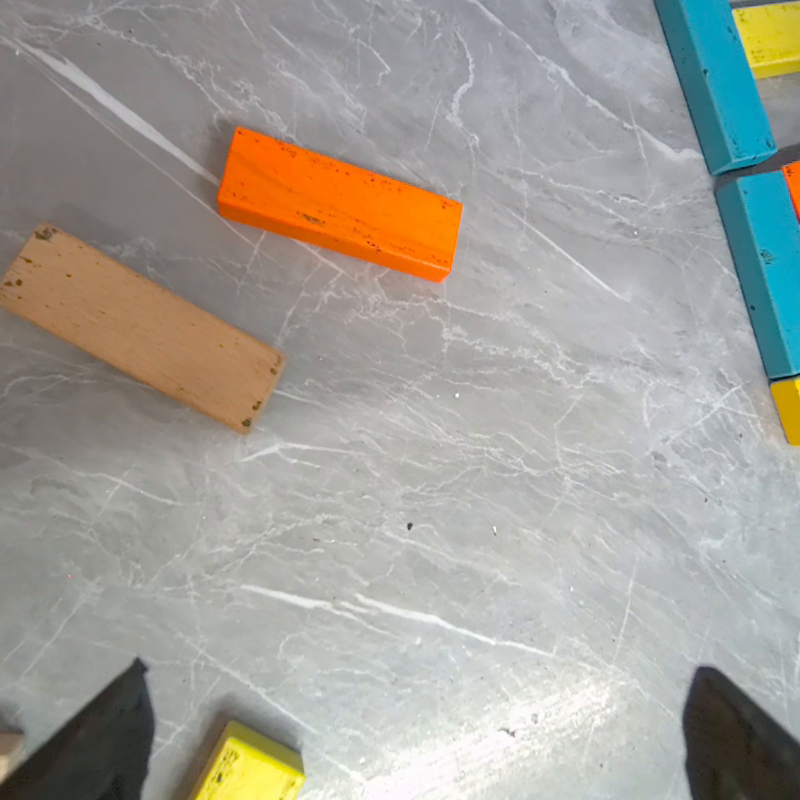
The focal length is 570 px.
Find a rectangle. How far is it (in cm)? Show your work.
Position in the image: (75, 291)
Opposite edges: (119, 369), (162, 287)
Span in pixels = √((162 - 119)² + (369 - 287)²) = 93 px
Real span ≈ 2.9 cm
Depth = focal length × real span / span in pixels = 570 × 2.9 / 93 = 17.8 cm
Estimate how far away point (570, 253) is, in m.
0.25
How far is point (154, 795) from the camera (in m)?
0.18
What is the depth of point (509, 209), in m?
0.25
